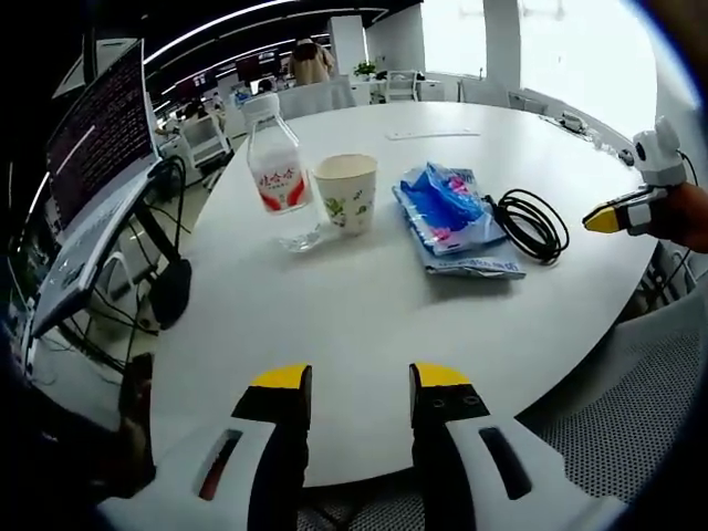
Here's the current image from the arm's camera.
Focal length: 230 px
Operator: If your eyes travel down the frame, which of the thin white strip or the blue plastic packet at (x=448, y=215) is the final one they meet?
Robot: The blue plastic packet.
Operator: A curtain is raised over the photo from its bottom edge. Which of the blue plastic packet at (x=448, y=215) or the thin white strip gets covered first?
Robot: The blue plastic packet.
